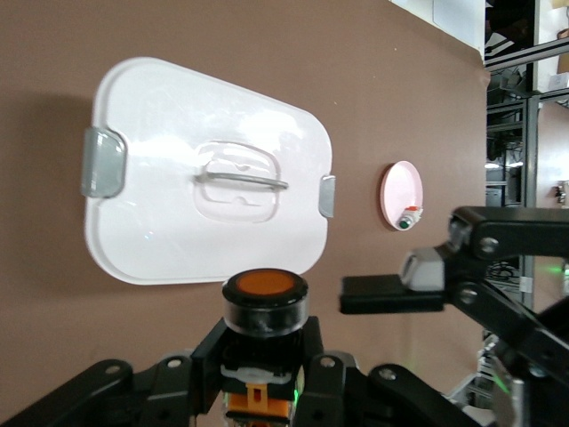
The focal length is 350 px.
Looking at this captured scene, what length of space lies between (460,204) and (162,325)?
1034mm

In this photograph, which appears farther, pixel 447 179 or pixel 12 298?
pixel 447 179

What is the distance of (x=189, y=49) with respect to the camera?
533mm

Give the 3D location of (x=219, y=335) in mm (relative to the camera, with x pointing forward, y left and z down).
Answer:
(140, 28, 48)

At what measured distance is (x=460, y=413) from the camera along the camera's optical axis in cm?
9.2

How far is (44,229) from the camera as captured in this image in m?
0.422

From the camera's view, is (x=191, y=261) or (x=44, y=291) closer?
(x=191, y=261)

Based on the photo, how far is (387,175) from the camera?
0.863 meters

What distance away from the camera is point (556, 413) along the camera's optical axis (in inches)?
7.22

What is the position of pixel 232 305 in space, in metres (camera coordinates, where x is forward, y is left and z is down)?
(0.121, 0.019, 0.031)

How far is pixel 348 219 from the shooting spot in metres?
0.794

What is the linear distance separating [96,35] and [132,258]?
1.033 ft

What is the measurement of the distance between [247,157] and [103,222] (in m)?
0.180

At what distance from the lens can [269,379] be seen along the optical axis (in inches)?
4.72

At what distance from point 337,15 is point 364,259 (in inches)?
21.78

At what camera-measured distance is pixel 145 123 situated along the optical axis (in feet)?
1.140

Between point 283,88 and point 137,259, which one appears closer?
point 137,259

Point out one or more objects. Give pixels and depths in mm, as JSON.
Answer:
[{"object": "switch", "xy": [264, 302], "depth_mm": 119}]
